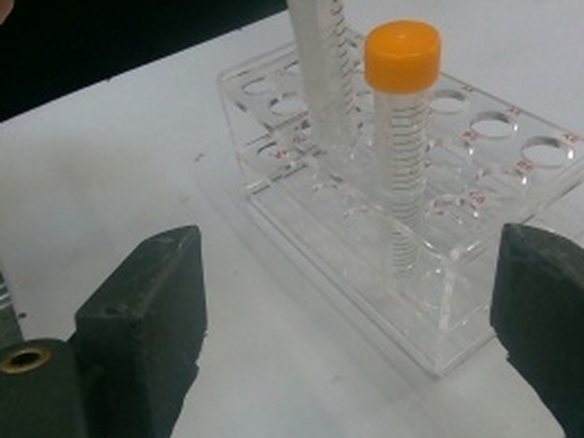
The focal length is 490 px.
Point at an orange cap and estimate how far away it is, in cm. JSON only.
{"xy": [403, 43], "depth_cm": 12.9}
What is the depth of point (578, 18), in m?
0.379
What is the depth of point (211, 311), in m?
0.232
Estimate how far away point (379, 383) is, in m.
0.198
